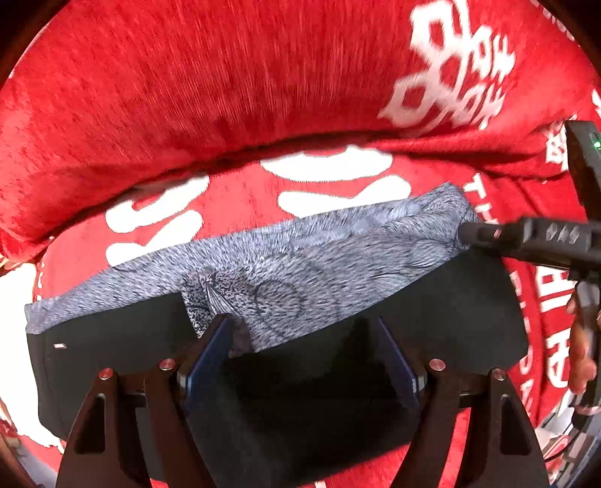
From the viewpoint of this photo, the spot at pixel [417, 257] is 173 mm away.
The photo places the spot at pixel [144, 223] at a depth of 187 mm.
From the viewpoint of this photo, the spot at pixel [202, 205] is 192 mm away.
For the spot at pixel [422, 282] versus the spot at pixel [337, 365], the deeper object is the spot at pixel [422, 282].
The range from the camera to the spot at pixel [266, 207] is 194 mm.
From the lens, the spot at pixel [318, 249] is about 173 mm away.
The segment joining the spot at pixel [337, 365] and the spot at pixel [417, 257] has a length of 106 mm.
